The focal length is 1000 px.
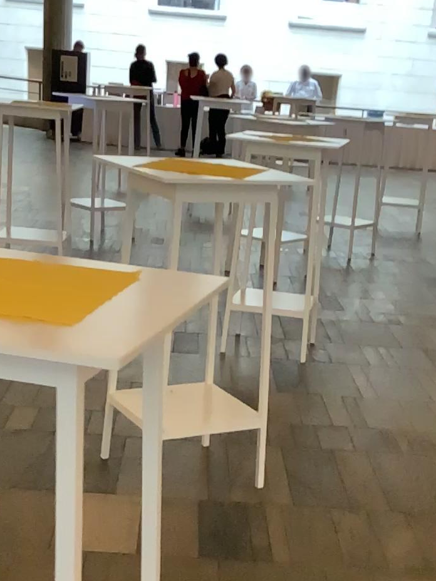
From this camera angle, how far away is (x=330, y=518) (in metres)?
3.57

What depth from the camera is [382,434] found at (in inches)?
175

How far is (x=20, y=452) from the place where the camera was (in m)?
4.03

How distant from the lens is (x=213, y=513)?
3.49m

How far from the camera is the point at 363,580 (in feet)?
10.3

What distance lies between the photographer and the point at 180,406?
3.85m

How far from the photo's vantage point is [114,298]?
1549mm

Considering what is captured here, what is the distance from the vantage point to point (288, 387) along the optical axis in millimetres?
4948
